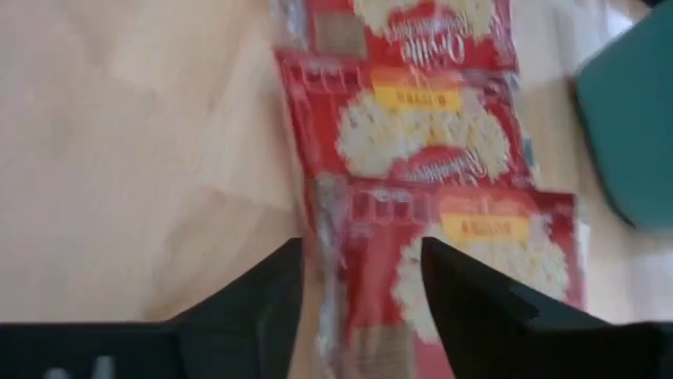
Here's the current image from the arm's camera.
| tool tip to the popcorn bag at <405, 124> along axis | 3.2 inches. |
